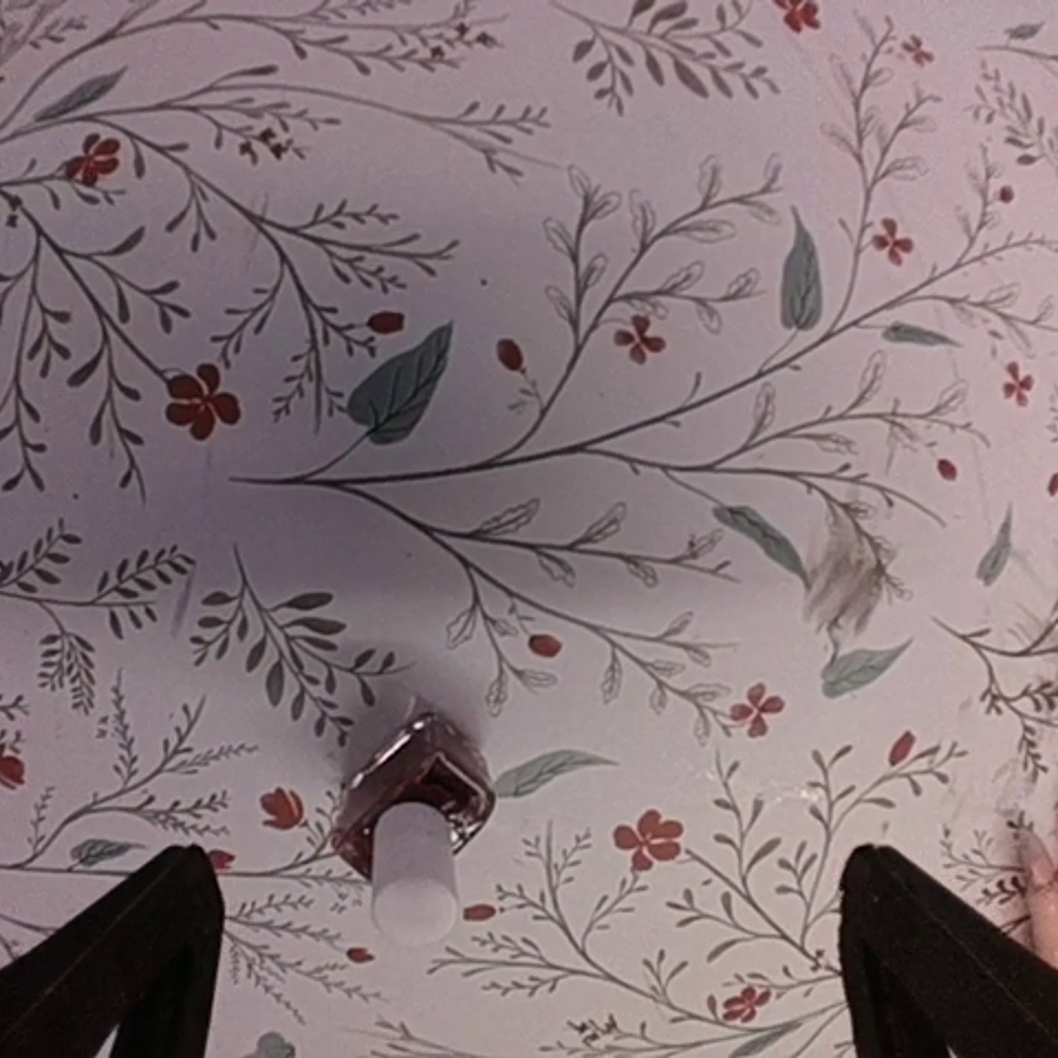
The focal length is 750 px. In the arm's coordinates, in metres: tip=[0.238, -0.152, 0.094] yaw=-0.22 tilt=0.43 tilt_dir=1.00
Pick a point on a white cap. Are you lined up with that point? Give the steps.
White cap: pixel (413, 849)
Spot straight below the gripper: (474, 712)
Offset right in the picture ~ -0.016 m
Offset up in the picture ~ -0.012 m
Picture right, in the arm's axes = (cos(yaw), sin(yaw)) = (cos(-0.22), sin(-0.22)) = (0.976, -0.218)
Picture up, in the arm's axes = (-sin(yaw), cos(yaw)) = (0.218, 0.976)
Move = offset right * picture right + offset up * picture up = -0.016 * (0.976, -0.218) + (-0.012) * (0.218, 0.976) = (-0.018, -0.008) m
Goal = tip + move = (0.238, -0.152) + (-0.018, -0.008) = (0.220, -0.160) m
Length of the move = sqrt((-0.018)**2 + (-0.008)**2) = 0.01970 m
Lined up (within 0.02 m)? 0.01970 < 0.02, so yes
